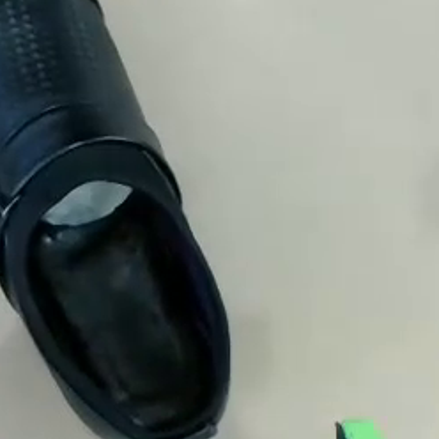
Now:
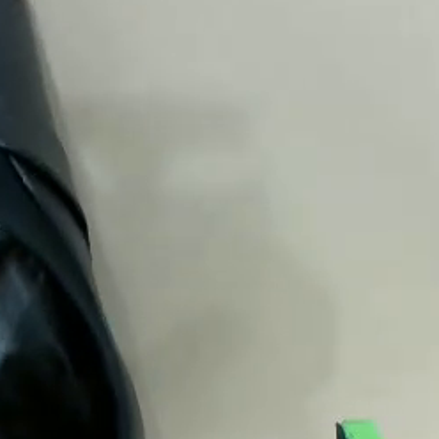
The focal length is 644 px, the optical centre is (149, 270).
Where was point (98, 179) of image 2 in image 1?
hidden
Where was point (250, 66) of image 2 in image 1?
[274, 94]
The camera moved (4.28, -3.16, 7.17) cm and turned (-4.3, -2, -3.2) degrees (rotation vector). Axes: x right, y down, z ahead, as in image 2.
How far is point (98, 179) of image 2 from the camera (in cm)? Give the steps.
Match in image 1: hidden, so can't triangulate
Depth ~ 24.2 cm
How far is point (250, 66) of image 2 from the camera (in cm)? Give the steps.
Match in image 1: (274, 94)
Lens distortion: too large to triangulate
Depth ~ 24.0 cm
